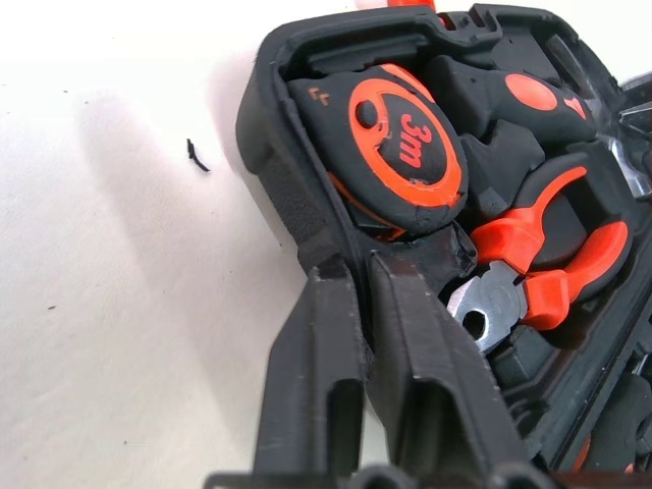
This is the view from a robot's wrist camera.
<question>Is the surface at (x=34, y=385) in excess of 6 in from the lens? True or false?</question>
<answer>false</answer>
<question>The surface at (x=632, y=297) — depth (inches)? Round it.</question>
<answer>6</answer>
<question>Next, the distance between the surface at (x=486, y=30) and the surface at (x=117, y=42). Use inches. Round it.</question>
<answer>6</answer>
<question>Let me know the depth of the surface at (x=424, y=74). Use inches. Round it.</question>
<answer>6</answer>
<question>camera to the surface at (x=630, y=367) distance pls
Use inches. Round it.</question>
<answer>6</answer>
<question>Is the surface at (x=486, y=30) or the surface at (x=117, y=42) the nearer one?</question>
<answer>surface at (x=117, y=42)</answer>
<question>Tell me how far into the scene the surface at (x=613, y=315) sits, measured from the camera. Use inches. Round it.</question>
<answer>6</answer>
